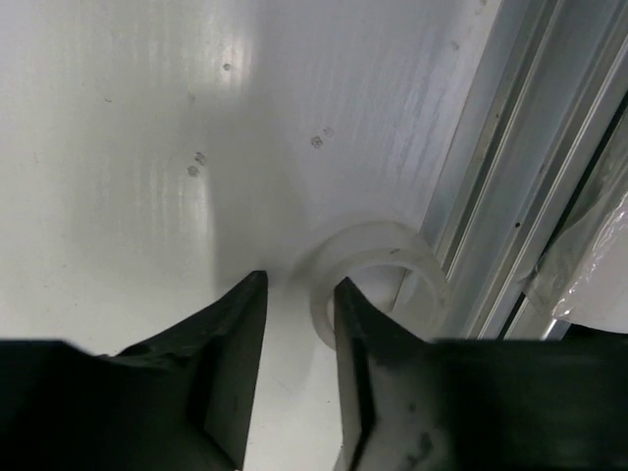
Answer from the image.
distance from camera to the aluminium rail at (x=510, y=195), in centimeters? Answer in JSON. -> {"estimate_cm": 15.1}
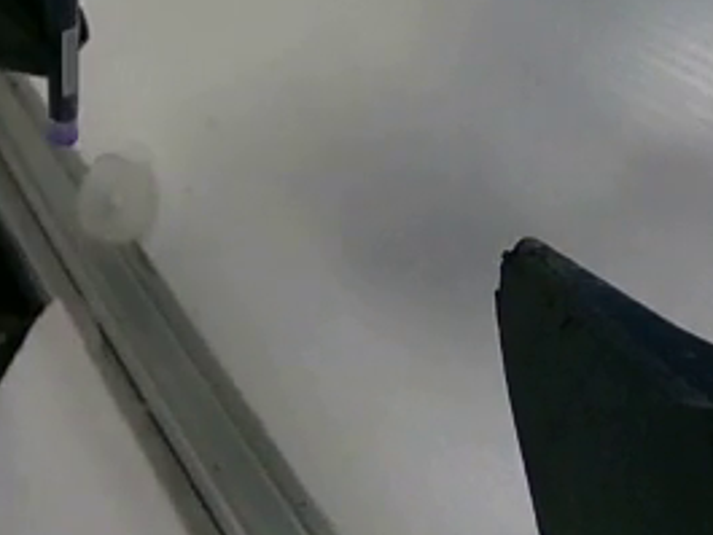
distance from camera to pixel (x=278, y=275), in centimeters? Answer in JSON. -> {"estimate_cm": 51.2}
